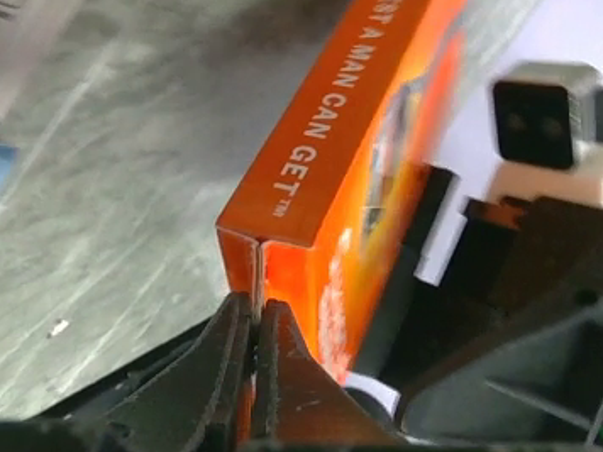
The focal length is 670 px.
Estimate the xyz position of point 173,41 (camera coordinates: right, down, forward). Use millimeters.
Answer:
(-38, -55, 197)

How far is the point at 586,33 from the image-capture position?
1.889ft

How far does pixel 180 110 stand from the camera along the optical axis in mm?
227

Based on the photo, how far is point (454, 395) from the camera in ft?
0.661

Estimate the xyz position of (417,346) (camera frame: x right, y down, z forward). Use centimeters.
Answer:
(5.0, 5.2, 28.8)

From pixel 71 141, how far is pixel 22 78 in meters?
0.034

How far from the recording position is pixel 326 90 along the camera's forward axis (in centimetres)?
18.1

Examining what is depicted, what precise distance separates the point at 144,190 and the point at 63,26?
9.5 centimetres

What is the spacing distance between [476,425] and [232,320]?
120 mm

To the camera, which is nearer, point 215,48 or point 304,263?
point 304,263

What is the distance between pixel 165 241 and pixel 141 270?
17 mm

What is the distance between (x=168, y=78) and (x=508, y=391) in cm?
14.8

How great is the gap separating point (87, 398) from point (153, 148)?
7.45 inches

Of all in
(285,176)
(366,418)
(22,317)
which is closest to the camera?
(366,418)

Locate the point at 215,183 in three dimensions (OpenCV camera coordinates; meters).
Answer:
(-0.038, -0.019, 0.293)

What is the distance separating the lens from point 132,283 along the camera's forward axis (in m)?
0.298

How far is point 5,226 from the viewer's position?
0.196 m

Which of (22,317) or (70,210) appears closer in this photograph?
(70,210)

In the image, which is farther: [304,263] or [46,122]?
[46,122]

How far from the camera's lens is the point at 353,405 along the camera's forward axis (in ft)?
0.283

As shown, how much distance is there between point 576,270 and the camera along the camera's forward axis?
0.766 feet

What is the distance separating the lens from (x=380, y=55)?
0.192 meters

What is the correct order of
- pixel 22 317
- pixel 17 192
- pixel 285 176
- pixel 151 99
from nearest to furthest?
pixel 285 176, pixel 17 192, pixel 151 99, pixel 22 317
